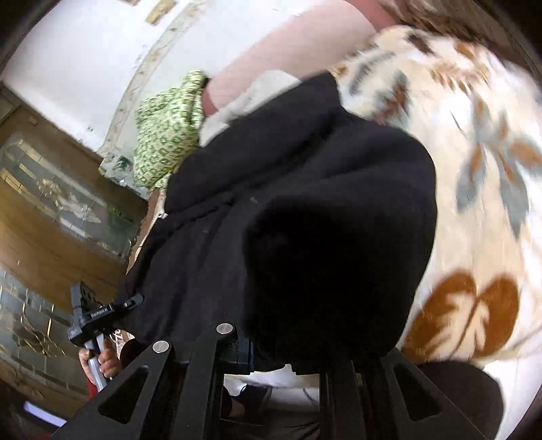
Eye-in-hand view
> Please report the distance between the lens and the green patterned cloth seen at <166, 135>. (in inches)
26.3 inches.
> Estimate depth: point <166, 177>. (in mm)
862 millimeters.
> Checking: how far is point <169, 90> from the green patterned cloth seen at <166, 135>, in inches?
15.4 inches.
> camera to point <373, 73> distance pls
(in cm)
27.5 centimeters.
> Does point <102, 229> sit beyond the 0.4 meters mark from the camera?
Yes.
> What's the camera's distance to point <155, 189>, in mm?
935 millimeters.
